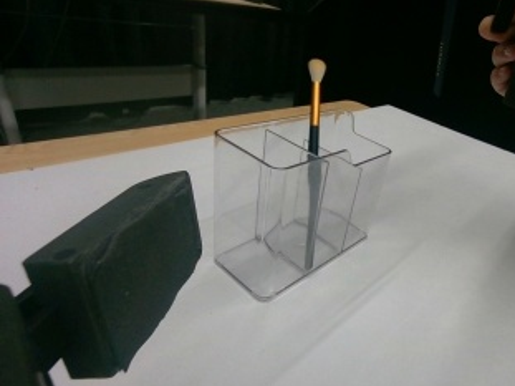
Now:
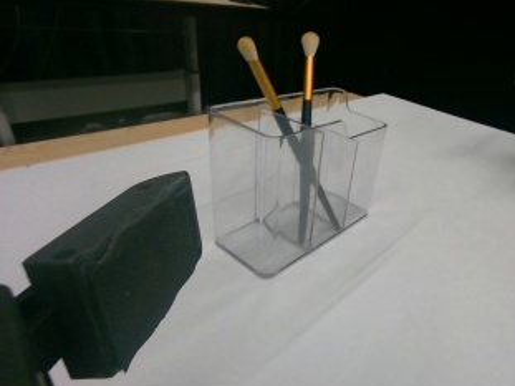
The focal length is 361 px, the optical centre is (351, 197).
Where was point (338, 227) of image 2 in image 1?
[337, 249]
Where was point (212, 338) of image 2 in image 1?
[207, 363]
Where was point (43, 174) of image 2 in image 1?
[46, 179]
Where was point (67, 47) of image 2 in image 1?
[75, 36]
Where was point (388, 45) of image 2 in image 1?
[396, 54]
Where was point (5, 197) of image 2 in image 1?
[8, 202]
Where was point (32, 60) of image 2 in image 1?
[39, 47]
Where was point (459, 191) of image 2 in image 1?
[459, 214]
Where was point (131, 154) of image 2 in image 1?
[135, 160]
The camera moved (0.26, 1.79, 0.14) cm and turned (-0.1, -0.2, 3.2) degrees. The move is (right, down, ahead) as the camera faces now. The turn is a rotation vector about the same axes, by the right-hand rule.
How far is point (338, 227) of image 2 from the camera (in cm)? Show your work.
In image 1: (337, 249)
Lens distortion: small
With the camera's turn undone = (337, 249) rotated by (0.1, 0.2, -3.2) degrees = (341, 249)
Disparity in y = 249 - 227 = 22 px
Pixels from centre = 249 - 197 = 52 px
Depth = (focal length * move down - pixels from centre * move ahead) / disparity = (361 * 1.79 - 52 * 0.14) / 22 = (646.19 - 7.28) / 22 = 638.91 / 22 = 29.0 cm
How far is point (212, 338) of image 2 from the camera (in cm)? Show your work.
In image 1: (207, 363)
Lens distortion: small
With the camera's turn undone = (207, 363) rotated by (0.1, 0.2, -3.2) degrees = (218, 370)
Disparity in y = 370 - 338 = 32 px
Pixels from centre = 370 - 197 = 173 px
Depth = (focal length * move down - pixels from centre * move ahead) / disparity = (361 * 1.79 - 173 * 0.14) / 32 = (646.19 - 24.22) / 32 = 621.97 / 32 = 19.4 cm
